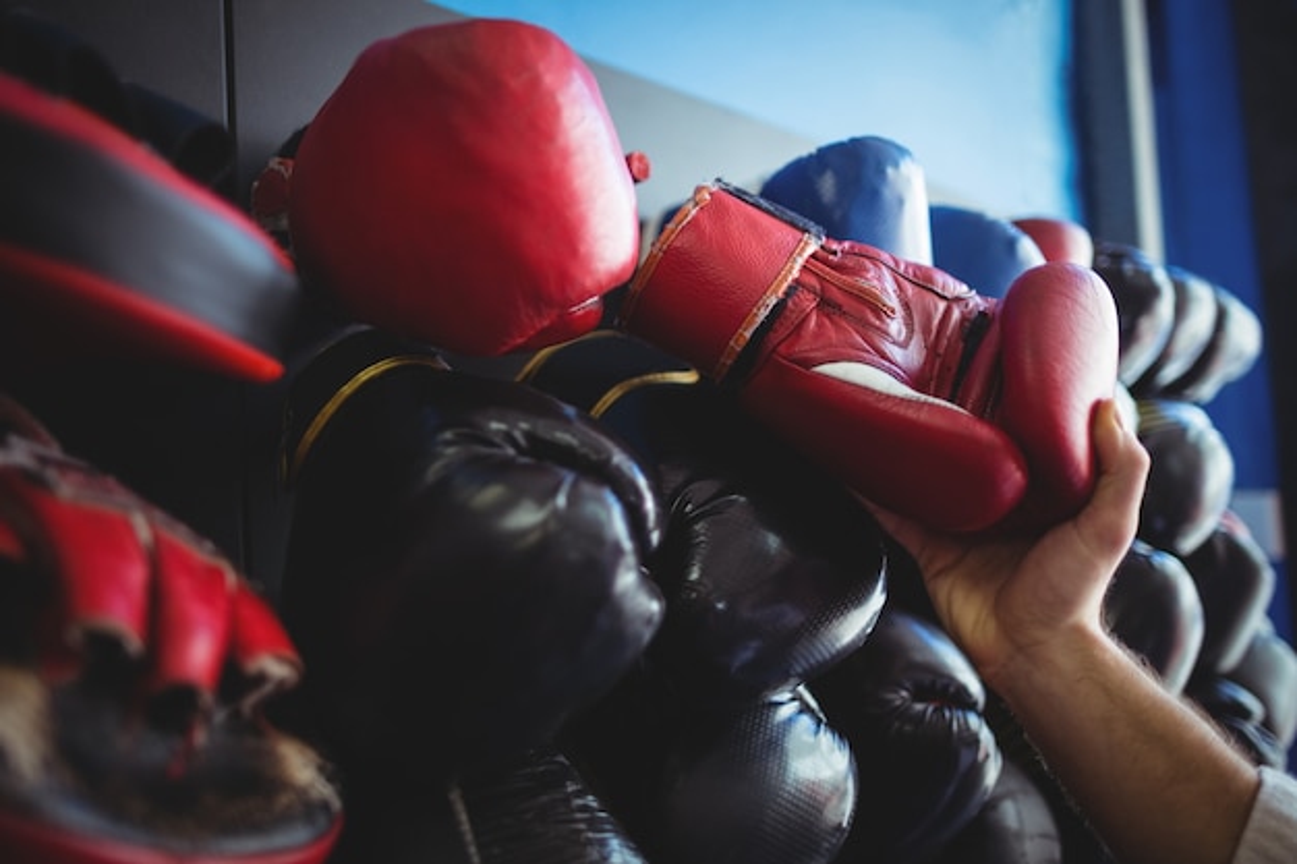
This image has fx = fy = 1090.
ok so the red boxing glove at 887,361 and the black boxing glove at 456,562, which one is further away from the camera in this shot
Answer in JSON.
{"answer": "red boxing glove"}
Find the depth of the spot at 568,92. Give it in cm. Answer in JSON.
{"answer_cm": 54.1}
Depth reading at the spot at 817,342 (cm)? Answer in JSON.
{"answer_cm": 62.5}
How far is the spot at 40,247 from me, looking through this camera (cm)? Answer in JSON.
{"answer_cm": 38.5}
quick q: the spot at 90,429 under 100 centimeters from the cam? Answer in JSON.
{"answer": true}
